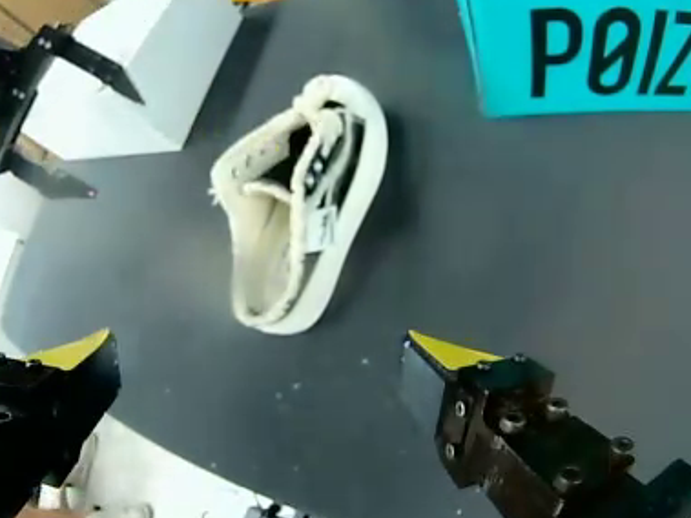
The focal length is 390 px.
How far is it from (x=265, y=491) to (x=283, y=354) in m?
0.13

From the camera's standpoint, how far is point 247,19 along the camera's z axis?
1.826 feet

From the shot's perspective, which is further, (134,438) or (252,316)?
(134,438)

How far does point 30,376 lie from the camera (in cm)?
6.0

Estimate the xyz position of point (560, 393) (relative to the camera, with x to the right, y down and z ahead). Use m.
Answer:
(0.171, 0.107, 0.254)

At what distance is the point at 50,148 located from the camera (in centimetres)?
56.5

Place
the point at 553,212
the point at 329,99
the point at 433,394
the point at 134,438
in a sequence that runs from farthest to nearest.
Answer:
the point at 134,438
the point at 329,99
the point at 553,212
the point at 433,394

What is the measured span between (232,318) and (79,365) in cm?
30.1

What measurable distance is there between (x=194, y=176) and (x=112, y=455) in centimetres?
135.4

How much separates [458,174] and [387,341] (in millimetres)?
162

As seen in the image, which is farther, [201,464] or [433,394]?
[201,464]

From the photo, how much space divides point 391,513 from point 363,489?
0.105 ft

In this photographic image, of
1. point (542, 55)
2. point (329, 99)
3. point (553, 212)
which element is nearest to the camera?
point (542, 55)

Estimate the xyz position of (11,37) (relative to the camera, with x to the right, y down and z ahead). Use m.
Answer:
(-1.212, -0.808, 0.852)

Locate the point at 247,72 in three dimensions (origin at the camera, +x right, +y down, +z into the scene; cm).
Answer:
(-13.6, -27.1, 50.2)

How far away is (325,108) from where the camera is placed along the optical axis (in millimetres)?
330

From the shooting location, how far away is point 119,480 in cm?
113.2

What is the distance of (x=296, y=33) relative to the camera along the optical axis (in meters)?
0.49

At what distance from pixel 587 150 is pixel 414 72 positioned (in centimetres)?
21.2

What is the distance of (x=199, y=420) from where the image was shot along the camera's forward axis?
1.122 ft

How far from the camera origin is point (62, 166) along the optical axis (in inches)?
24.42

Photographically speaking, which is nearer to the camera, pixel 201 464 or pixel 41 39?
pixel 41 39

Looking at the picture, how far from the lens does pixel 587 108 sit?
30.1cm
